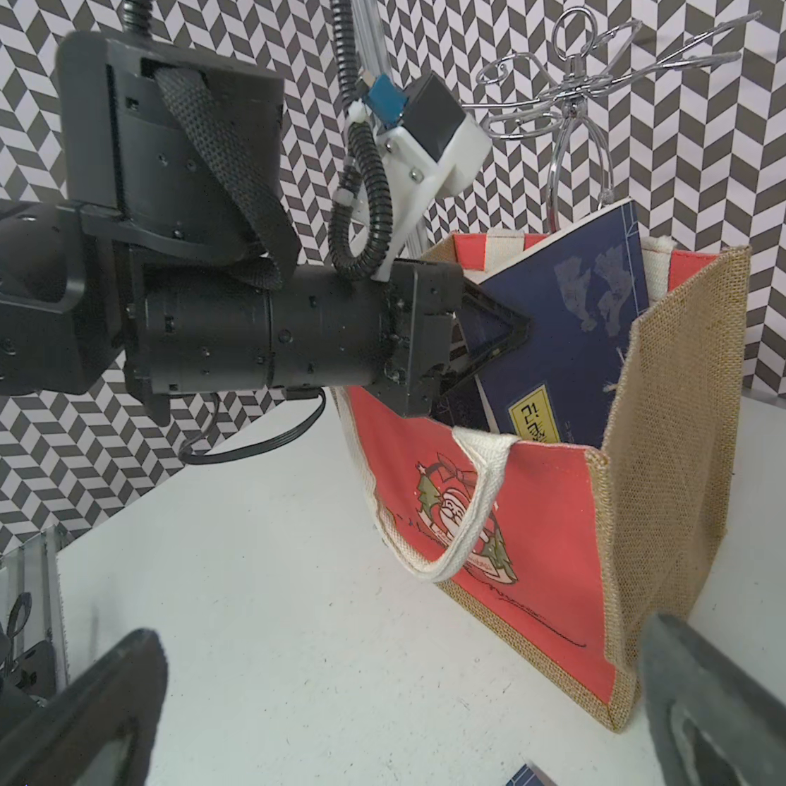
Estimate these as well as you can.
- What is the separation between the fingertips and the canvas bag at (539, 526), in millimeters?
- 180 mm.
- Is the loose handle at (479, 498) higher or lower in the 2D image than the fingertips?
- The loose handle at (479, 498) is higher in the 2D image.
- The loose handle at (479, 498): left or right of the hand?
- Right, that's it.
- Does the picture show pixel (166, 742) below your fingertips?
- Yes.
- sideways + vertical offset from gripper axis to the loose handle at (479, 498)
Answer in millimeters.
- It's 53 mm right and 60 mm down.
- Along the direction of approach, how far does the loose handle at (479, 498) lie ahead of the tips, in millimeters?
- 115 mm or so.
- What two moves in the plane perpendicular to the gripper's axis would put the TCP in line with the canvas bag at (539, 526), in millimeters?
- Move the gripper 90 mm right and 88 mm down.
